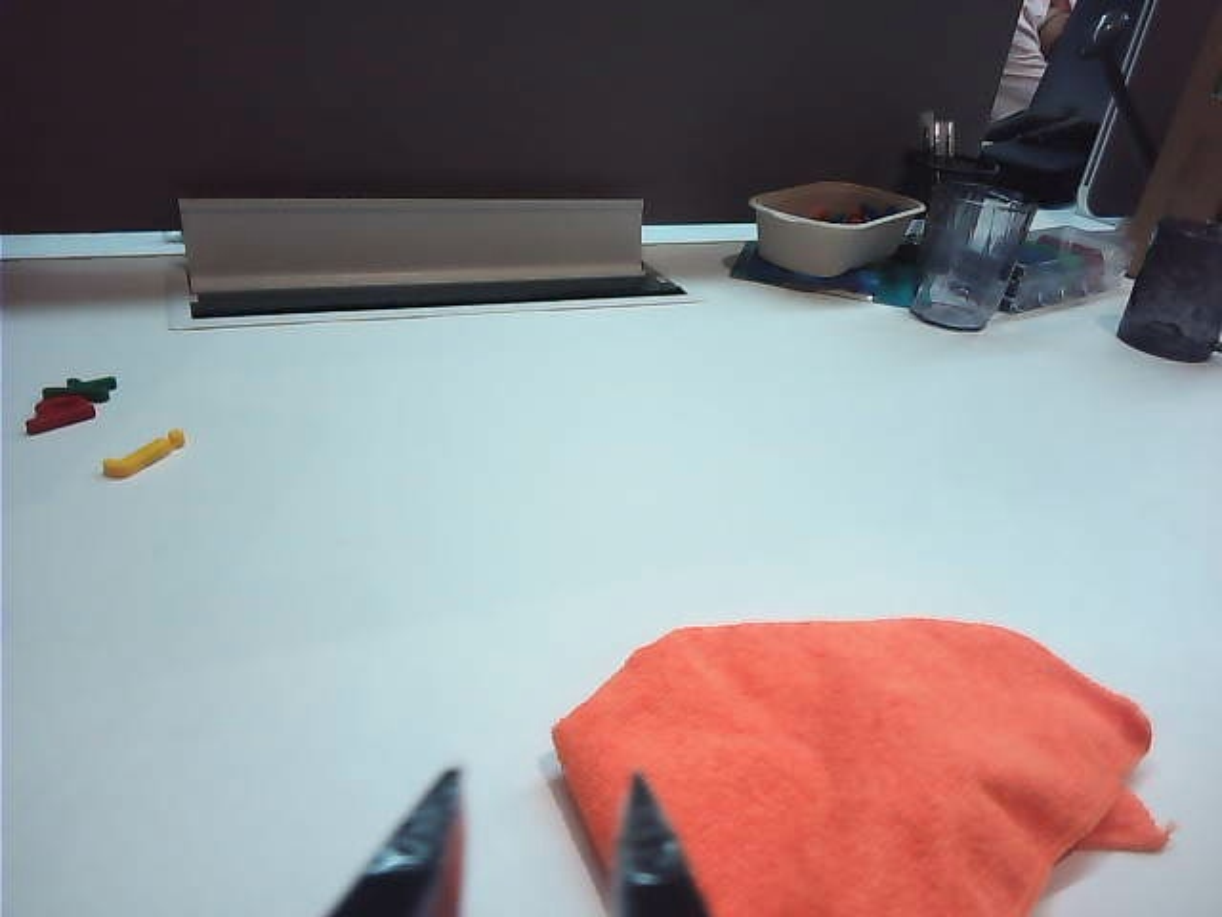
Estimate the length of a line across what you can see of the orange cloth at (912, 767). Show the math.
Physical size ~ 19.5 cm
Edges: (564, 767), (1131, 767)
Apparent size = 1131 - 564 = 567 px
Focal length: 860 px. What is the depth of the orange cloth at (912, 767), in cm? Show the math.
Distance from the camera = focal length * physical size / apparent size = 860 * 19.5 / 567 = 29.6 cm
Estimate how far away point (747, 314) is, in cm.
68.8
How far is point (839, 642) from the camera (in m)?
0.327
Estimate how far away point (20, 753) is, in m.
0.271
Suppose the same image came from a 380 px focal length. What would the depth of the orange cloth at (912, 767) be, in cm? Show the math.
Distance from the camera = focal length * physical size / apparent size = 380 * 19.5 / 567 = 13.1 cm
